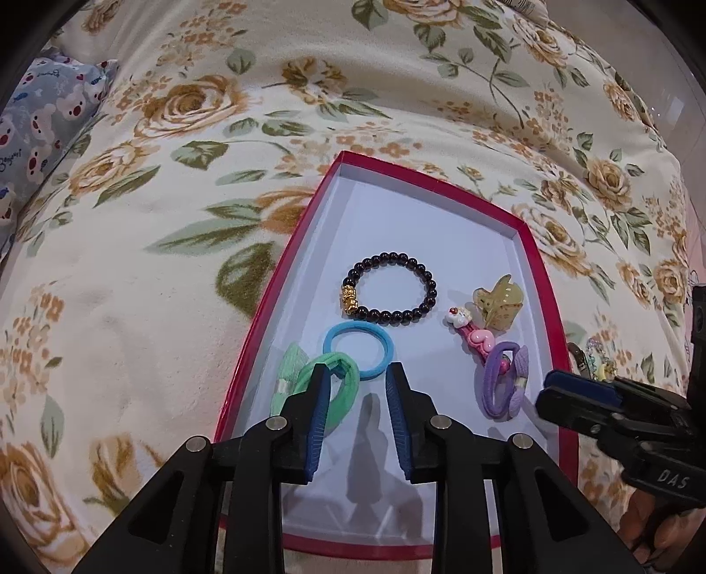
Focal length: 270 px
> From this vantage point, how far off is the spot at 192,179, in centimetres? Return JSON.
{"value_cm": 22.4}
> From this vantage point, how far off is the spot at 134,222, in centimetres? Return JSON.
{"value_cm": 18.0}
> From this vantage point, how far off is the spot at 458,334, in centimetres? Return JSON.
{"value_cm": 18.0}
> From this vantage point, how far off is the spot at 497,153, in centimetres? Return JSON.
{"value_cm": 34.8}
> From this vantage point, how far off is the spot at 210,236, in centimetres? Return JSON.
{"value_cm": 17.4}
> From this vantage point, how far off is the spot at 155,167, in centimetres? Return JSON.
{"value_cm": 22.6}
